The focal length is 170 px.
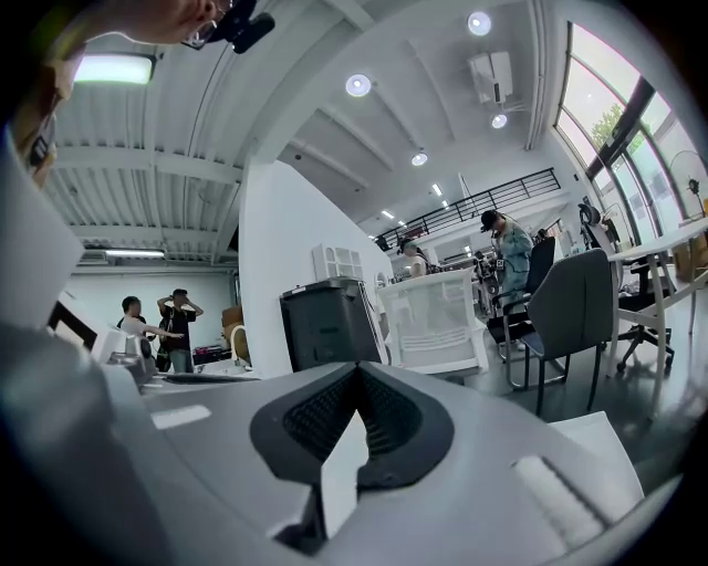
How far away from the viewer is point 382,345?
132.2 centimetres

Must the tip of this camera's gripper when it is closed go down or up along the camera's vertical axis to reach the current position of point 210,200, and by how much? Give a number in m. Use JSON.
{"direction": "up", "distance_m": 1.182}

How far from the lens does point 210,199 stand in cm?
176.4

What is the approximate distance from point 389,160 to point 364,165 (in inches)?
36.58

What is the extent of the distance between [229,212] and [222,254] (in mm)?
1612

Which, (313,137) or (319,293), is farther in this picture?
(313,137)

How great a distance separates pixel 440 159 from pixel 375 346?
6.22m

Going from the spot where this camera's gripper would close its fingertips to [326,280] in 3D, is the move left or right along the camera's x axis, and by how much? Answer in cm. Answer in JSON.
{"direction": "left", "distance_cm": 18.3}

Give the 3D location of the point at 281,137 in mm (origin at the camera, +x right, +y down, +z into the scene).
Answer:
(-636, -1221, 1096)

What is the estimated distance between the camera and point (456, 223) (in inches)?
180.88

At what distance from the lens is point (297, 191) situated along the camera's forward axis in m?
2.73

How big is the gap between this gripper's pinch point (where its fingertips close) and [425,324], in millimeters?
767

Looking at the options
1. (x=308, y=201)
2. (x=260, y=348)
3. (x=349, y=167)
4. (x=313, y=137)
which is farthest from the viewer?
(x=349, y=167)

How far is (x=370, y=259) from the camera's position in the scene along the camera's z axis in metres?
3.95

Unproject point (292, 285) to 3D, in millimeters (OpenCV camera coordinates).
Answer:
(-870, 70, 2205)

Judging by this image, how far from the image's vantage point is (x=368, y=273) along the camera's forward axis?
3700mm

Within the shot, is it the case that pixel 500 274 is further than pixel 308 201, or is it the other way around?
pixel 308 201

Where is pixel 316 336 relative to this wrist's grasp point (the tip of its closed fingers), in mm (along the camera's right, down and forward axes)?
(-252, 316, 949)

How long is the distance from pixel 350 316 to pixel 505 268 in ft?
5.01

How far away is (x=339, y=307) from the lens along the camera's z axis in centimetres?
104.8

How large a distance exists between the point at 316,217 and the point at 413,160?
3570 mm

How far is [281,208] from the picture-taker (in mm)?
2338

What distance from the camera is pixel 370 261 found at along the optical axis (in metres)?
3.91

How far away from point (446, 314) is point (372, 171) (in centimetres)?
661.0

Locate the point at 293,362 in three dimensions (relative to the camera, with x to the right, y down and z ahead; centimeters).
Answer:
(-46.6, 60.8, 113.3)

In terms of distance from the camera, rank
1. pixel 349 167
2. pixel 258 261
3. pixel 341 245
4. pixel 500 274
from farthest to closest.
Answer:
pixel 349 167 → pixel 341 245 → pixel 500 274 → pixel 258 261
